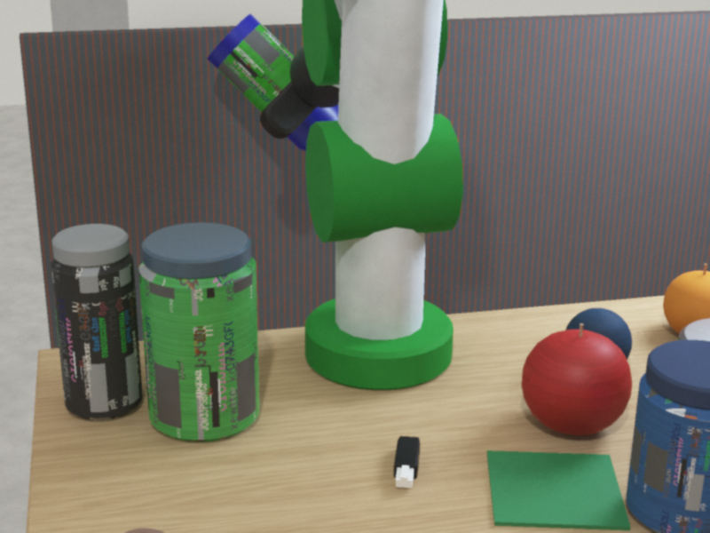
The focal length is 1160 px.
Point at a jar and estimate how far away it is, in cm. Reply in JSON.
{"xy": [200, 330], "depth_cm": 83.1}
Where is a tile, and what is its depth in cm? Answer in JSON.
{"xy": [556, 490], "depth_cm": 81.2}
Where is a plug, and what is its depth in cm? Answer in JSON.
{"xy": [406, 461], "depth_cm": 82.9}
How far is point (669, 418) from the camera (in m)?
0.73
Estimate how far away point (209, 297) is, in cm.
82.2
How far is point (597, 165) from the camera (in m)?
1.44
